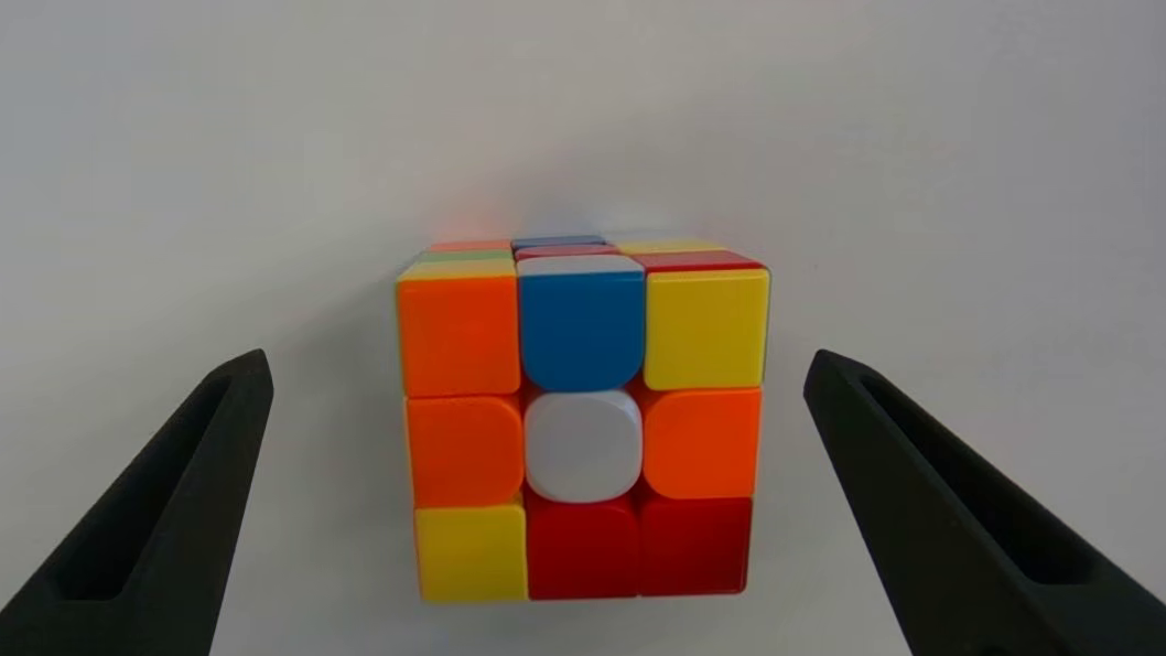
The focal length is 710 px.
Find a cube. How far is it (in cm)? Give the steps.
Position in the image: (471, 538)
Edge pixels: (417, 553), (526, 547)
Size in pixels = √((526 - 417)² + (553 - 547)²) = 109 px
Real size ≈ 1.8 cm
Distance from the camera = focal length · real size / size in pixels = 710 · 1.8 / 109 = 11.7 cm
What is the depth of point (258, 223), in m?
0.16
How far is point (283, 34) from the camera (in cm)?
14.8
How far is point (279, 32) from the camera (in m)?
0.15
